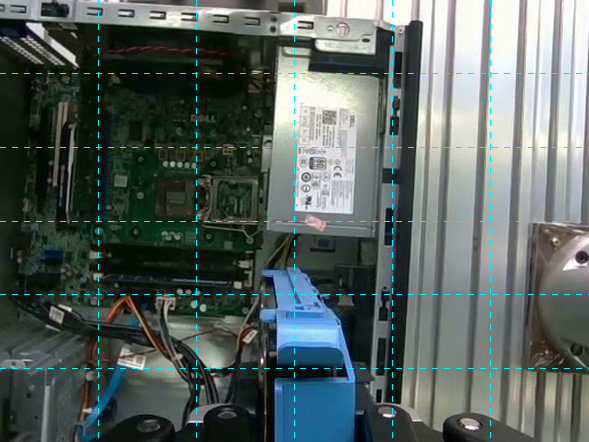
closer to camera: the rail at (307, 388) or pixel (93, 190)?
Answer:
The rail at (307, 388) is nearer.
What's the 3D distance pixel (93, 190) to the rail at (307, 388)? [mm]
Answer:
The distance is about 373 mm.
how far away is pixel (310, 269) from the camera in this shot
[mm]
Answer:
Depth: 479 mm.
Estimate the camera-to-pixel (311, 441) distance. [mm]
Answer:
That's 121 mm.
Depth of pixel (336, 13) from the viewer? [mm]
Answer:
Somewhere near 494 mm.
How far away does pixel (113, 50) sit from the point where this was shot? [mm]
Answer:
Looks like 321 mm.
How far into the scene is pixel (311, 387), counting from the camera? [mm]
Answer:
It's about 122 mm away.
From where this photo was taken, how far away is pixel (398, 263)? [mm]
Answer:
Roughly 322 mm from the viewpoint.
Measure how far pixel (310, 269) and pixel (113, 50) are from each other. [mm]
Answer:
About 279 mm apart.
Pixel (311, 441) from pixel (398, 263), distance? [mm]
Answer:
Roughly 214 mm in a straight line.
